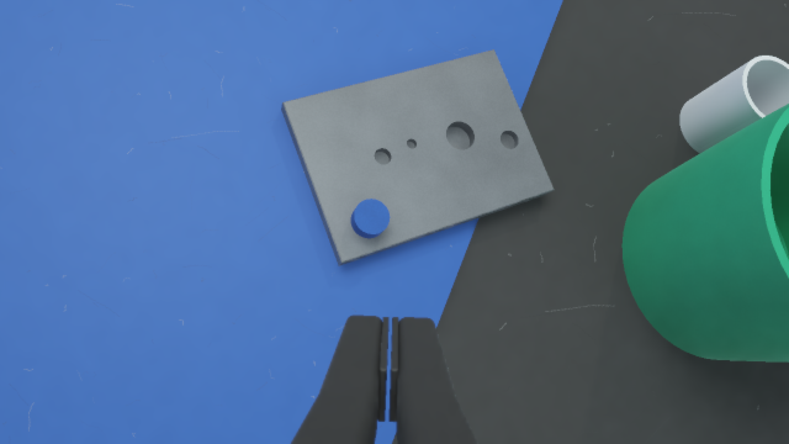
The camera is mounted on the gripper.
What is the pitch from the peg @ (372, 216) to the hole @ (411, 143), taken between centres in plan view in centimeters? 4.4
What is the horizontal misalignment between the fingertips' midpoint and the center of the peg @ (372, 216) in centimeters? 6.7
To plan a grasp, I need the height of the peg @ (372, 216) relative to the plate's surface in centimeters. 0.8
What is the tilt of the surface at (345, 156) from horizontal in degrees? 0
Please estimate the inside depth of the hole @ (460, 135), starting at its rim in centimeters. 0.7
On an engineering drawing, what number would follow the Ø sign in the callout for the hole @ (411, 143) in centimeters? 0.5
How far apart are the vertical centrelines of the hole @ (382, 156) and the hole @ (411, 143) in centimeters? 1.6
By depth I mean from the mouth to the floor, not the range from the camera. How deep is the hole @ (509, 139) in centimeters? 0.4
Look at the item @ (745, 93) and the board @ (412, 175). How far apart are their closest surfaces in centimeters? 9.6
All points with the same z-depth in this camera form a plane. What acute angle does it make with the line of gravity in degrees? 70
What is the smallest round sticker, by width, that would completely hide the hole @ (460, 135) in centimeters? 1.5
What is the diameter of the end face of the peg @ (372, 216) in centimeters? 1.6
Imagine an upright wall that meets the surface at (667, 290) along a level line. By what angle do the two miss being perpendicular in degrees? 87
